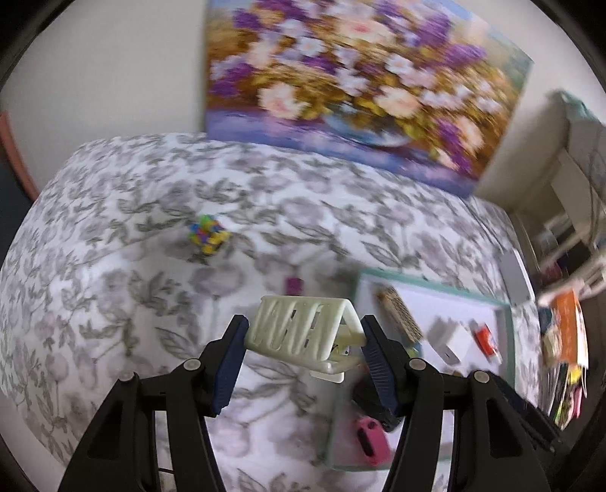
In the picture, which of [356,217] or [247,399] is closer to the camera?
[247,399]

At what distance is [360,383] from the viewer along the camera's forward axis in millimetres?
202

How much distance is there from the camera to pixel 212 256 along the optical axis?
0.279 m

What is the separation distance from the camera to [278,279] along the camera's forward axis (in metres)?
0.276

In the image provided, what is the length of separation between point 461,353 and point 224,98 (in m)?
0.549

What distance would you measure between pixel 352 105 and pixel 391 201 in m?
0.182

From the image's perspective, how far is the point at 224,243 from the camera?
0.291 meters

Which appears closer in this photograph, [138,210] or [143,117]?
[138,210]

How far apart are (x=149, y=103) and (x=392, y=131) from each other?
21.05 inches

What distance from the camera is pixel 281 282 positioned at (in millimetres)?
275

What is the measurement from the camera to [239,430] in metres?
0.185

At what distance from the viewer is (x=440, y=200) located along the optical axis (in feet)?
1.309

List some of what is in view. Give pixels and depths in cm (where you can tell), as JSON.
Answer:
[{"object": "tray", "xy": [508, 341]}, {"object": "cream slotted holder", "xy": [299, 331], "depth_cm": 9.3}, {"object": "floral cloth", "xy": [114, 265], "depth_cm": 24.7}]

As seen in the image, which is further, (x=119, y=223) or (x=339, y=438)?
(x=119, y=223)

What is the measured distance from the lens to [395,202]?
1.193 ft

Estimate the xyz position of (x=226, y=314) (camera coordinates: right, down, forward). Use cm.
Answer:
(-8.5, 6.1, 24.7)

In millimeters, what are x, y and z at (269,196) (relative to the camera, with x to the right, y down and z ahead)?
(-49, -94, 337)

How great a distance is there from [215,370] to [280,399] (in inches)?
6.82
